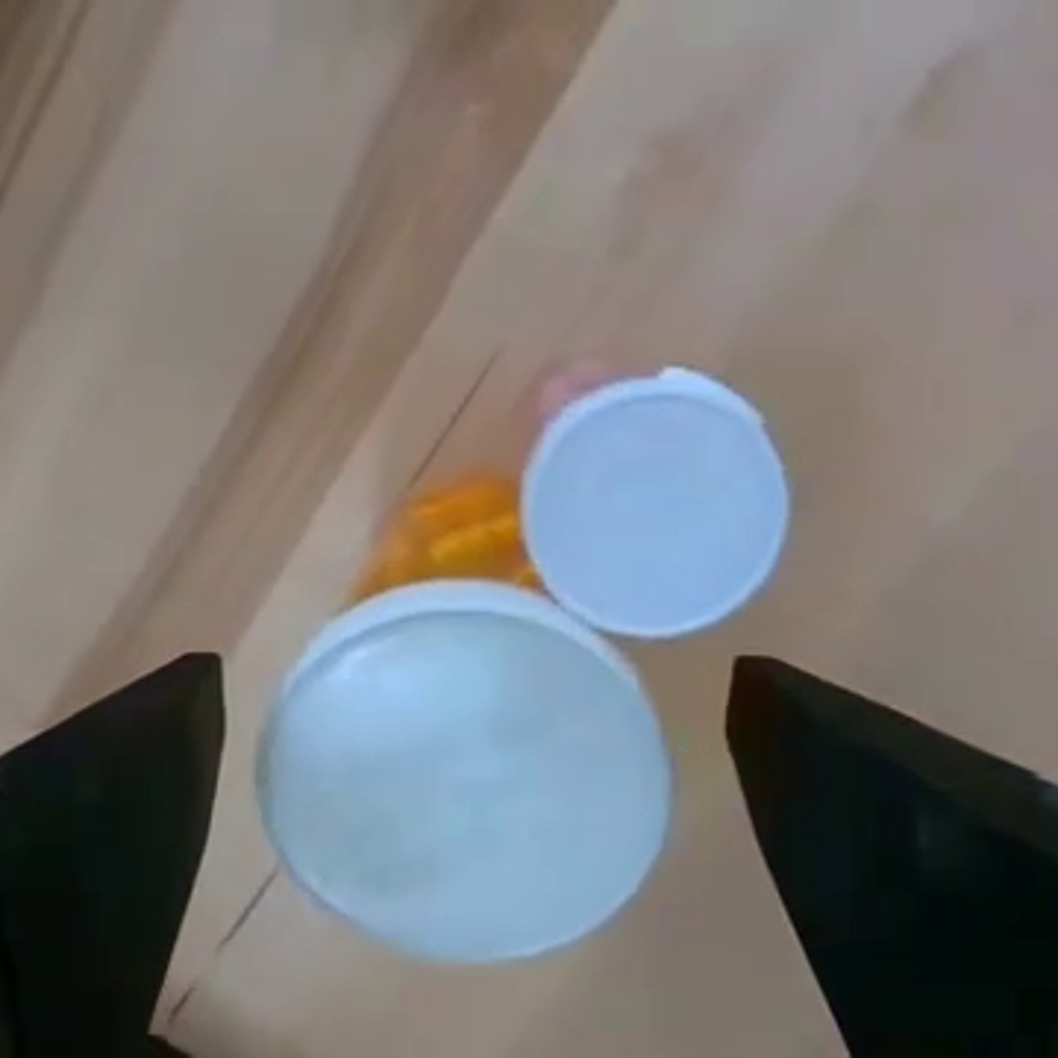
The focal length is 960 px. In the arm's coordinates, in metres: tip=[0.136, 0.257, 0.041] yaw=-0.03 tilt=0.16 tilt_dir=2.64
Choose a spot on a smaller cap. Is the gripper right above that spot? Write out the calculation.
Smaller cap: at (653, 501)
Where the gripper would land: (516, 561)
Gap right in the image ≈ 0.017 m
Gap up in the image ≈ 0.021 m
Image right, in the arm's axes = (cos(yaw), sin(yaw)) = (cos(-0.03), sin(-0.03)) = (1.000, -0.030)
Image up, in the arm's axes = (-sin(yaw), cos(yaw)) = (0.030, 1.000)
Move = gap right × image right + gap up × image up = 0.017 × (1.000, -0.030) + 0.021 × (0.030, 1.000) = (0.018, 0.020) m
Goal = tip + move = (0.136, 0.257) + (0.018, 0.020) = (0.154, 0.277) m
Distance to move = √(0.018² + 0.020²) = 0.027 m
Lined up (within 0.02 m)? 0.027 ≥ 0.02, so no
